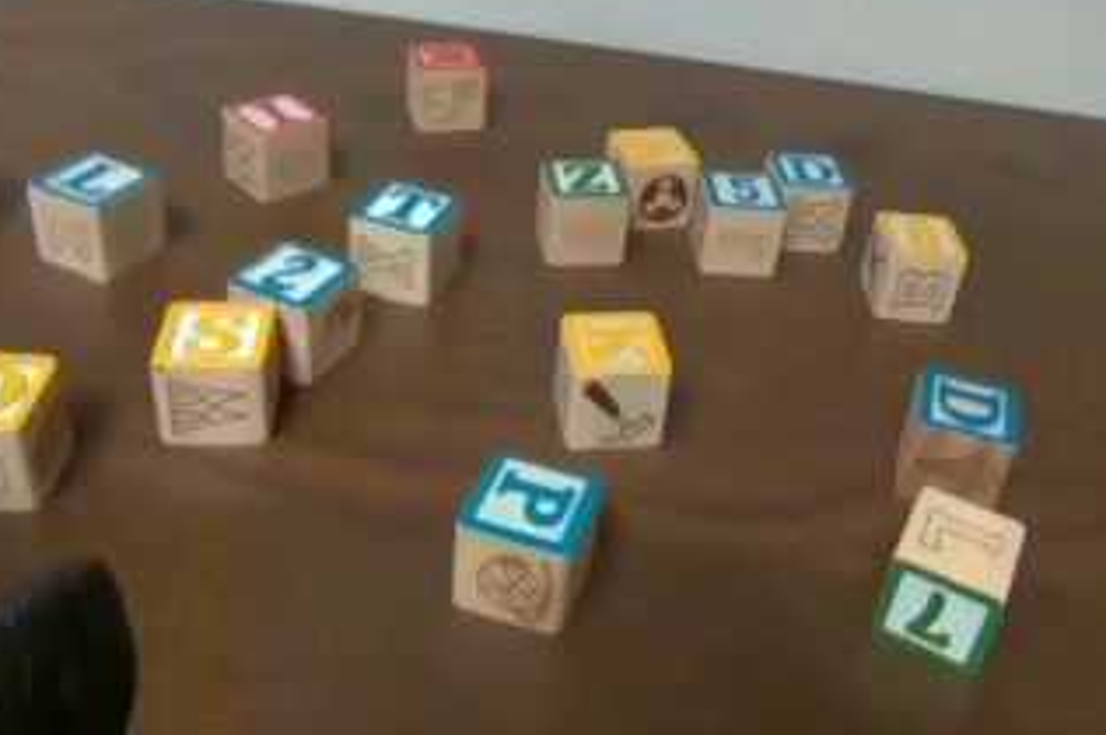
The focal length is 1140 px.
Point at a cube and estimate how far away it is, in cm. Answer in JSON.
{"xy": [537, 498], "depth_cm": 28.7}
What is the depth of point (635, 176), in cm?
43.9
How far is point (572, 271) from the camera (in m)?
0.430
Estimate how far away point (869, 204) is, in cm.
50.9
